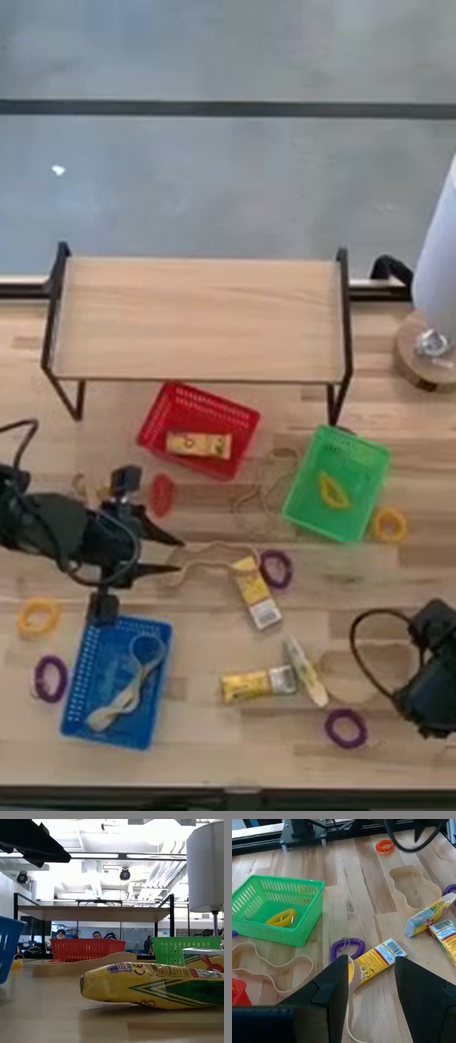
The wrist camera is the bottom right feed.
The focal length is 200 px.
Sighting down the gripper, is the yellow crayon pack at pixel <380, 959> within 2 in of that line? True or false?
False.

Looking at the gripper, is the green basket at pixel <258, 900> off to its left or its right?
left

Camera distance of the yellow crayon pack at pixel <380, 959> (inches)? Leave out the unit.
11.0

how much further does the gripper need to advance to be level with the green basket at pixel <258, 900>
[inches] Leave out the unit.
11.3

